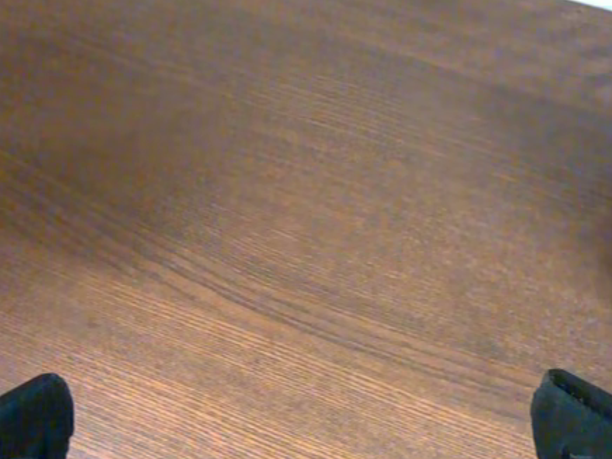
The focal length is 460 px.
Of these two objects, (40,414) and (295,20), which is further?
(295,20)

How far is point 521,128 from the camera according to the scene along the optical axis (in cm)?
37.5

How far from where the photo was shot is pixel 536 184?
348mm

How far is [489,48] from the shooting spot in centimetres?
42.0

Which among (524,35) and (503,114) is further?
(524,35)

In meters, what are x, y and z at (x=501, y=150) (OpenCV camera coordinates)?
(0.157, -0.063, 0.363)

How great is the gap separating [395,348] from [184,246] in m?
0.156

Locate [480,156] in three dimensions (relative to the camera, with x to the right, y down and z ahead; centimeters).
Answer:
(13.8, -5.8, 35.9)

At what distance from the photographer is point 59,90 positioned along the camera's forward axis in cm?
37.8

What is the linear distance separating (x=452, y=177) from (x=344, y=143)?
0.287 feet

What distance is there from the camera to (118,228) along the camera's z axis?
319 mm

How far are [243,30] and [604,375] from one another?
0.394 meters

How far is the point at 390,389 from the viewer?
10.73 inches

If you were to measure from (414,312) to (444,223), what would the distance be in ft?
0.240

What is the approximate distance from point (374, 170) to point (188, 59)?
0.631 feet

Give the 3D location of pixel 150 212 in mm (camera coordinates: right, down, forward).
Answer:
(-110, -12, 326)

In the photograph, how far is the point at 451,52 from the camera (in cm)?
41.6

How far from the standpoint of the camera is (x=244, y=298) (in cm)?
29.7

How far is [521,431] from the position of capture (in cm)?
26.3

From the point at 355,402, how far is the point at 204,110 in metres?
0.252

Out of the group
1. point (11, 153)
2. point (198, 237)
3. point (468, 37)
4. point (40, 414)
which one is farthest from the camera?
point (468, 37)

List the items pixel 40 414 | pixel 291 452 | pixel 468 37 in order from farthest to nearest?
pixel 468 37 → pixel 291 452 → pixel 40 414

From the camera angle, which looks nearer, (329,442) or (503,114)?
(329,442)
